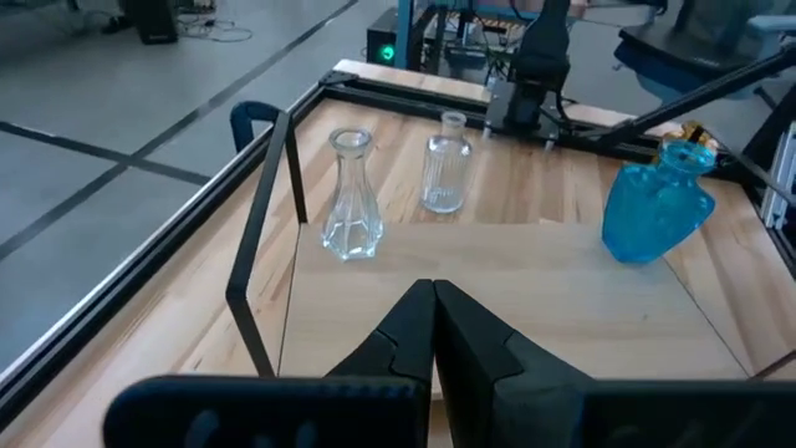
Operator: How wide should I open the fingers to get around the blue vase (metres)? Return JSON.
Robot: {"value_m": 0.086}
